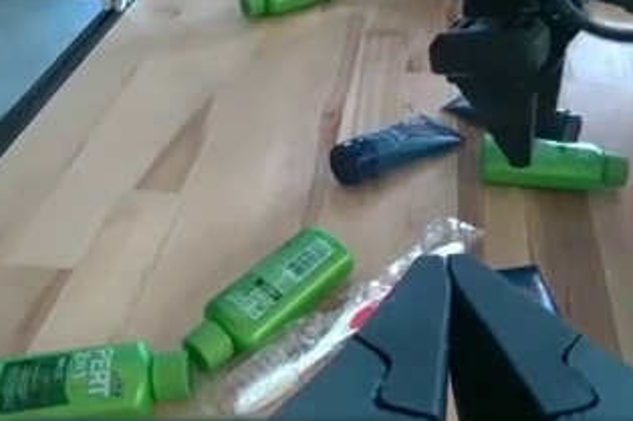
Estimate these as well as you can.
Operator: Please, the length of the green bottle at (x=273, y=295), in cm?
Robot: 9.7 centimetres
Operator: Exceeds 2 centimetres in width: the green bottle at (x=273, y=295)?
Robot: Yes
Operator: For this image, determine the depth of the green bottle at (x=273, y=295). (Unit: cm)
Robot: 33.4 centimetres
